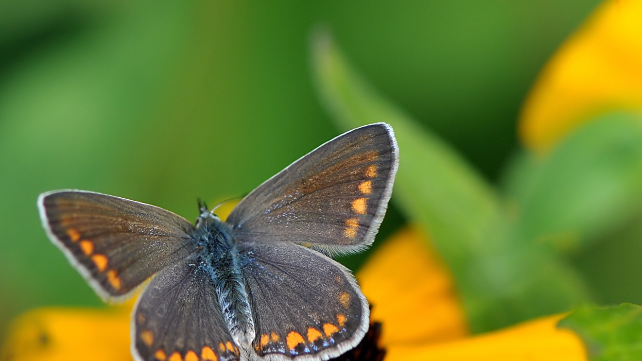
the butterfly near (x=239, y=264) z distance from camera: 96 millimeters
